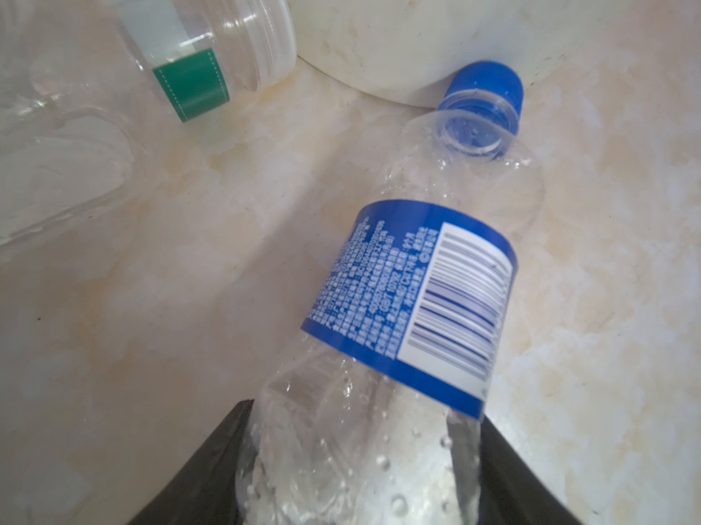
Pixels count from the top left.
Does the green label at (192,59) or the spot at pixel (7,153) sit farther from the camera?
the spot at pixel (7,153)
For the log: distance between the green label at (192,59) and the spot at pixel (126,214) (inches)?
2.5 inches
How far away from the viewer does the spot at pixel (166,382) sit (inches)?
4.3 inches
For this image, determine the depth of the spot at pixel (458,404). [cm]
6.7 centimetres
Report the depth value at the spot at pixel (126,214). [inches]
4.5 inches
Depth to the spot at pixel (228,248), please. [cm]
11.9 centimetres
